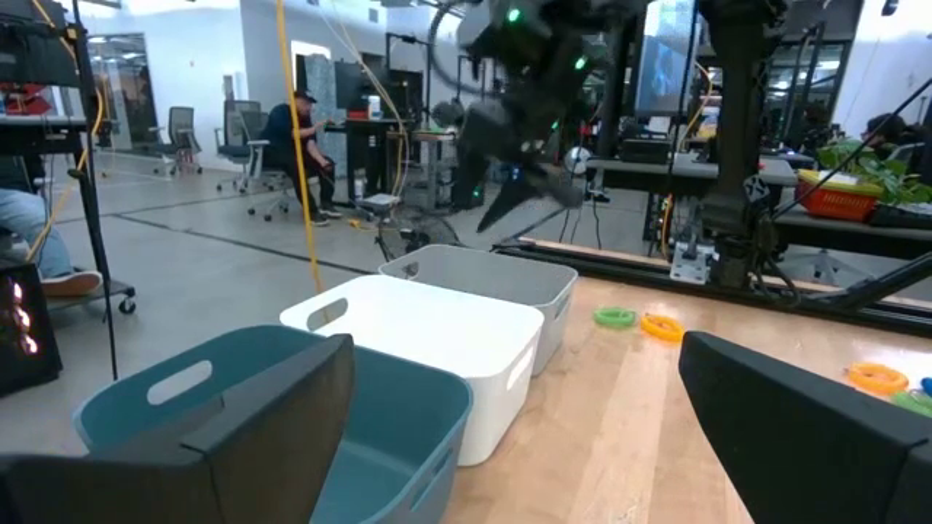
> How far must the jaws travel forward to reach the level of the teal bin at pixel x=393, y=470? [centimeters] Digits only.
16.4
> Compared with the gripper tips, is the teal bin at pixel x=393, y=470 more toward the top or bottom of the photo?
bottom
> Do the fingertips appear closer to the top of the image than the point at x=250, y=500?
yes
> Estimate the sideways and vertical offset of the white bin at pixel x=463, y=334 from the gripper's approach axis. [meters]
0.017 left, 0.158 down
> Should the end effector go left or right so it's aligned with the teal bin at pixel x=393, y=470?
left
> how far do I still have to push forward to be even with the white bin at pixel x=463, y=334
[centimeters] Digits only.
30.4
